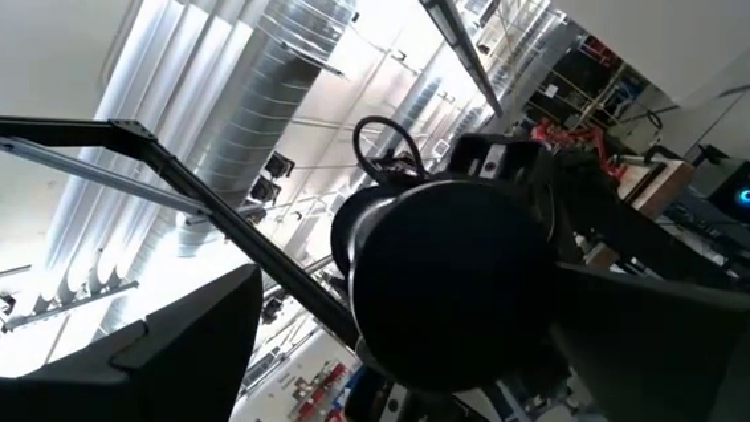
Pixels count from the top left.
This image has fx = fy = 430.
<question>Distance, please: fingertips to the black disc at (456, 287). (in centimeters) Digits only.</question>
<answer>2.2</answer>
